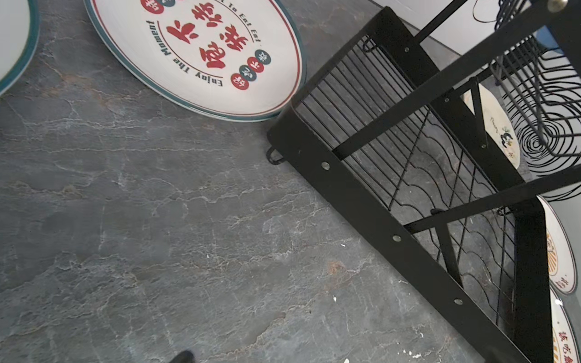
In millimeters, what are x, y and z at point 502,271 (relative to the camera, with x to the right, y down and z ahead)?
(320, 127, 412)

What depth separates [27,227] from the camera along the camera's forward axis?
0.22 meters

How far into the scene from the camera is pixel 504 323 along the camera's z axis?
378mm

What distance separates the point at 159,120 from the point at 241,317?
166 millimetres

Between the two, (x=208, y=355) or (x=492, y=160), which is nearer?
(x=208, y=355)

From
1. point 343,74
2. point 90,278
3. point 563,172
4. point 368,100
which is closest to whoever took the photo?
point 563,172

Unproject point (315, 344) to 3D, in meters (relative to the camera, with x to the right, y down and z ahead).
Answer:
(0.024, 0.135, 0.269)

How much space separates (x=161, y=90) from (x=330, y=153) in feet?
0.46

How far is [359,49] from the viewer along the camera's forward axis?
453 millimetres

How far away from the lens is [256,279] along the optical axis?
26.7cm

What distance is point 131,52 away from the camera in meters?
0.28

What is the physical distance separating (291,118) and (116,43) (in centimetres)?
14.2

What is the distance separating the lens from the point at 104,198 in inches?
9.54

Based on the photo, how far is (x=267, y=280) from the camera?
27.2 centimetres

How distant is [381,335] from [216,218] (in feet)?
0.64

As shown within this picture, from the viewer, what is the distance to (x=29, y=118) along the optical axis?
24.1cm

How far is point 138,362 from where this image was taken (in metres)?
0.21

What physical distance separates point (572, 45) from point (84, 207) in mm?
306

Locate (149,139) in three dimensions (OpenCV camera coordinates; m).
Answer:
(-0.109, -0.031, 0.272)

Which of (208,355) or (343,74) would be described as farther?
(343,74)

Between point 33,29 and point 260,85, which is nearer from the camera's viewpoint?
point 33,29

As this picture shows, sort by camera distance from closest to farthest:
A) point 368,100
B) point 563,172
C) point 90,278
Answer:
1. point 563,172
2. point 90,278
3. point 368,100

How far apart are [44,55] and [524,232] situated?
2.053 ft
